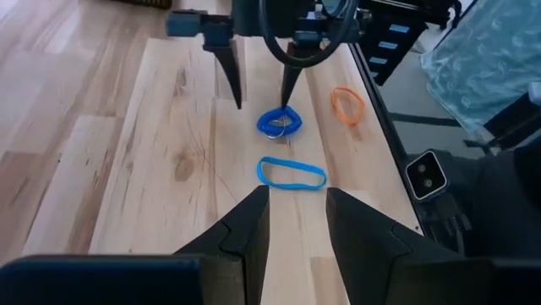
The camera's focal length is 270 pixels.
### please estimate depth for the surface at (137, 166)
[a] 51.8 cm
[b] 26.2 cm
b

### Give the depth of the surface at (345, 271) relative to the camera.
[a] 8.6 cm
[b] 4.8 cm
a

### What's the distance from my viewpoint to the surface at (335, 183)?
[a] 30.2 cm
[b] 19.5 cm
a

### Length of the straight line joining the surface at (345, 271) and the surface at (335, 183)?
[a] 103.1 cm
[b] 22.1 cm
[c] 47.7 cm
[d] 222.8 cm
b

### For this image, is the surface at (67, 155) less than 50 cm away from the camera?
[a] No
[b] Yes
b

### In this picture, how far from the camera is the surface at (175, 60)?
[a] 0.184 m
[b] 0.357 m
b

